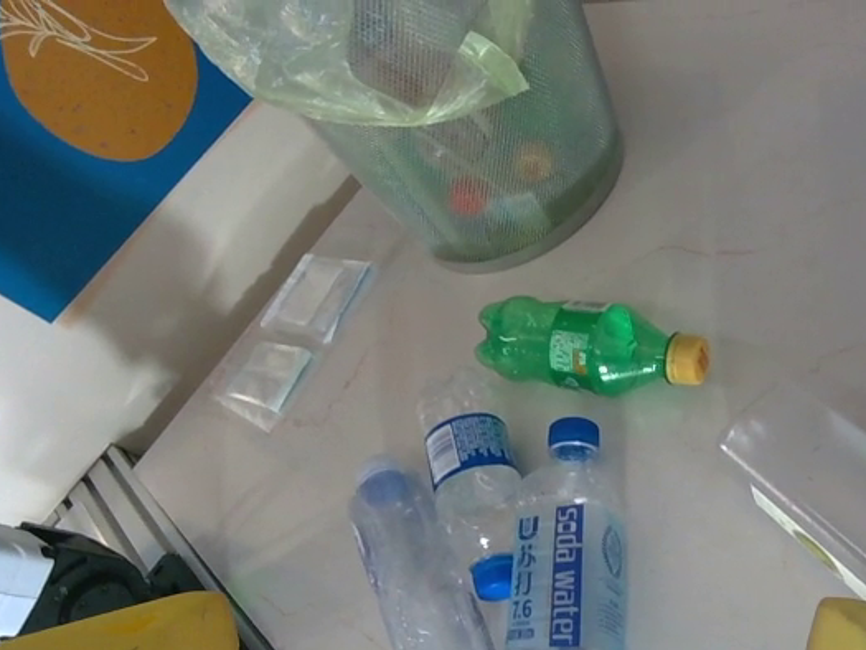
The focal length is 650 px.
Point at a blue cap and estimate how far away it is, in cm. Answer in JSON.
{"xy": [492, 573], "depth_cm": 37.5}
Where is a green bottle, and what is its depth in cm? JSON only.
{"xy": [599, 347], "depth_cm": 40.3}
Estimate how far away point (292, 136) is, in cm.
73.0
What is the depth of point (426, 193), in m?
0.49
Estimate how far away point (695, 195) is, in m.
0.51
